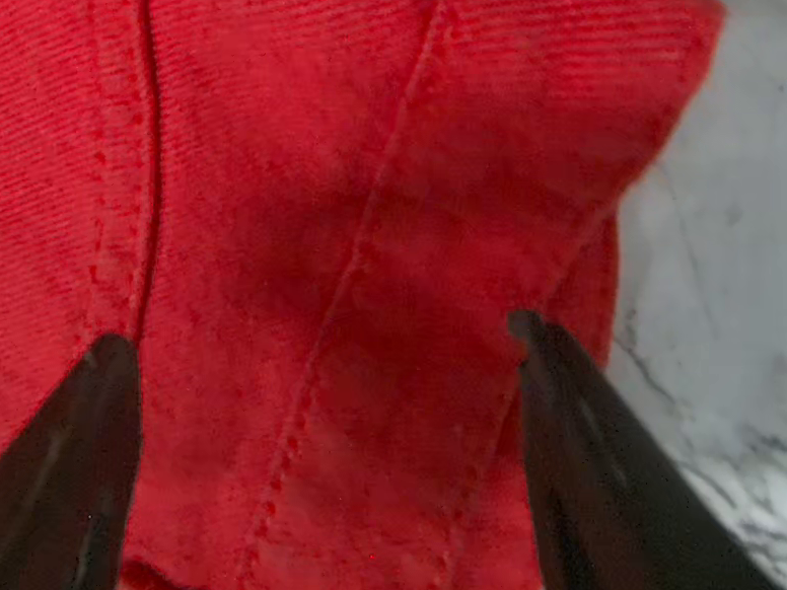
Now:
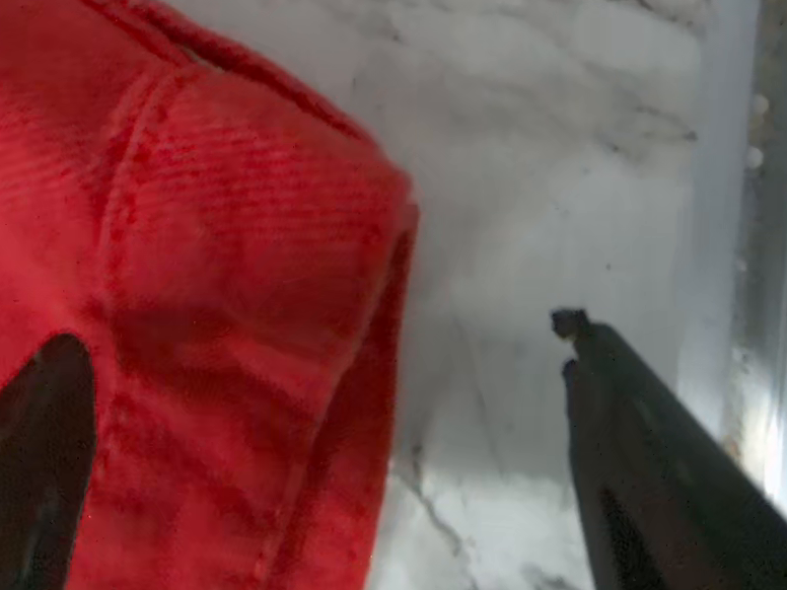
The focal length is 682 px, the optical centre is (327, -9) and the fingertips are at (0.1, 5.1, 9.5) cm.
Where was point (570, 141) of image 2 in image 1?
[786, 18]
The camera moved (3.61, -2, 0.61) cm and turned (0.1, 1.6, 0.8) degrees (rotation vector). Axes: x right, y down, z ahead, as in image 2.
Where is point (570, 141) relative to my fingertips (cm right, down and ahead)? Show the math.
In image 1: (786, 18)
Lens distortion: small
With the camera's turn undone = (786, 18) rotated by (-0.1, -1.6, -0.8) degrees = (759, 13)
Disparity in x = 759 - 570 = 189 px
Pixels from centre = 759 - 327 = 432 px
Depth = (focal length * move right - pixels from centre * move ahead) / disparity = (682 * 3.61 - 432 * 0.61) / 189 = (2462.02 - 263.52) / 189 = 2198.5 / 189 = 11.6 cm
Right of the camera ≈ 4.1 cm
Down from the camera ≈ 2.4 cm
Offset = (right, down, depth) - fingertips = (4.1, 2.4, 11.6) - (0.1, 5.1, 9.5) = (4.0, -2.7, 2.1) cm
Between the fingers? no
